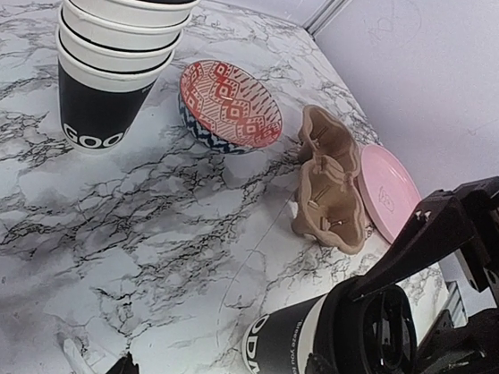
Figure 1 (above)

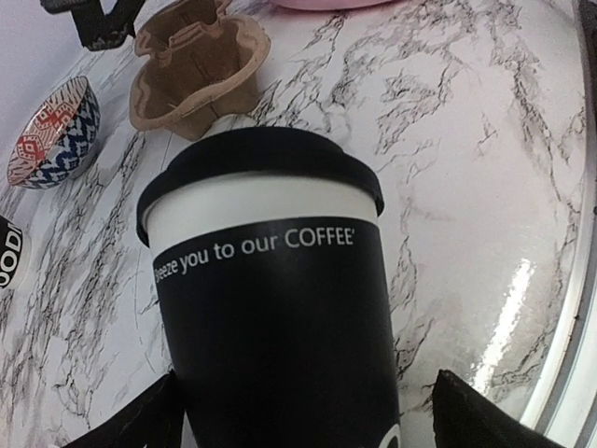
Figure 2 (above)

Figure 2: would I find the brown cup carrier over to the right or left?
left

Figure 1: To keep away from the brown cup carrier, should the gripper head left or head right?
left

